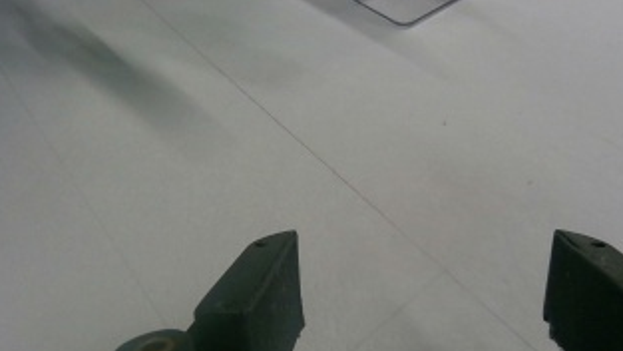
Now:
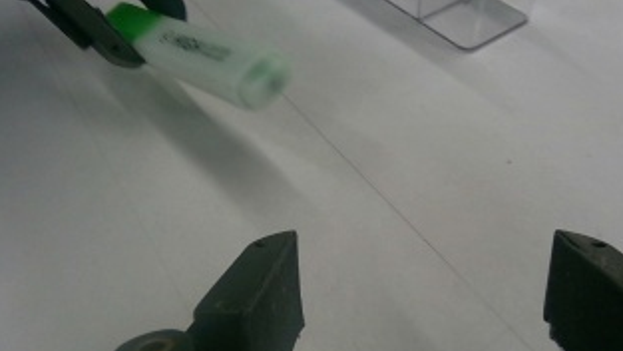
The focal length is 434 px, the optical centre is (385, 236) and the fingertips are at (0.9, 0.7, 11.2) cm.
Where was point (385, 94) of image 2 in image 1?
[326, 70]
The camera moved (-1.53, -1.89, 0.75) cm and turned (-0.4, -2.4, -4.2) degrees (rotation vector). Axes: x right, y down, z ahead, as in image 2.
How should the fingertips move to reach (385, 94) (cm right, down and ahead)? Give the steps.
In image 1: (326, 70)
Lens distortion: small
Without the rotation = (326, 70) rotated by (0.4, 2.4, 4.2) degrees = (357, 64)
Shift in y = 64 - 94 = -30 px
Pixels from centre = 64 - 236 = -172 px
Depth = (focal length * move down - pixels from centre * move ahead) / shift = (434 * (-1.89) - (-172) * 0.75) / (-30) = (-820.26 - (-129)) / (-30) = -691.26 / (-30) = 23.0 cm
Right of the camera = (x - centre x) * depth / focal length = (385 - 385) * 23.0 / 434 = 0.0 cm
Down from the camera = (y - centre y) * depth / focal length = (94 - 236) * 23.0 / 434 = -7.5 cm
From the fingertips = (right, down, depth) - fingertips = (0.0, -7.5, 23.0) - (0.9, 0.7, 11.2) = (-0.9, -8.2, 11.8) cm
Is that point where the fingertips would close? no
